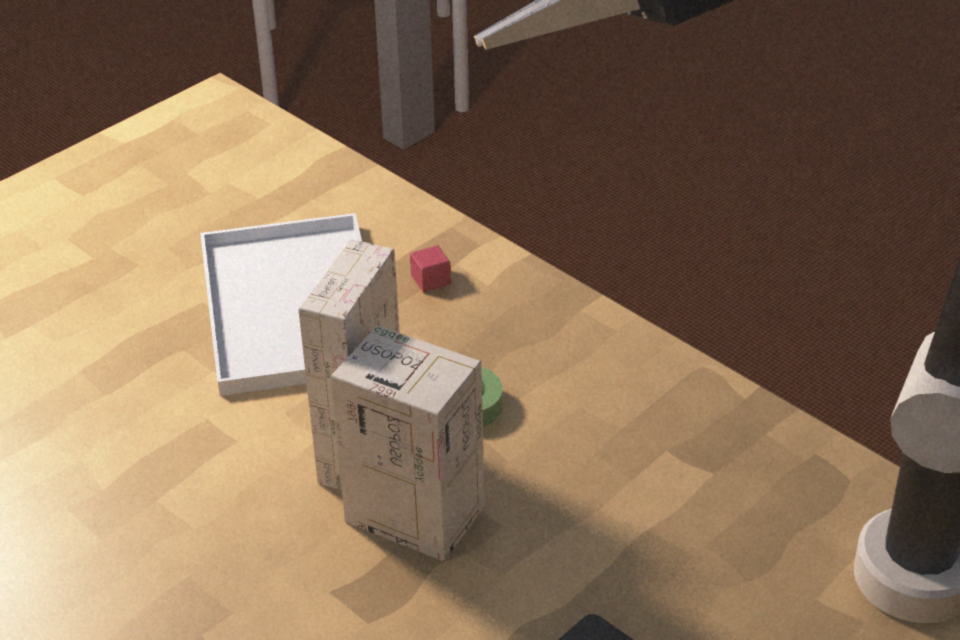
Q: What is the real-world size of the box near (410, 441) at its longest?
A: Approx. 17 cm
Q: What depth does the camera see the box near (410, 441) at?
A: Approx. 123 cm
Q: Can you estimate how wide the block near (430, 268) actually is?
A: Approx. 4 cm
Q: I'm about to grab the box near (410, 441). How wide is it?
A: Approx. 11 cm
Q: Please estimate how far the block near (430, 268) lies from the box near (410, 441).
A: Approx. 33 cm
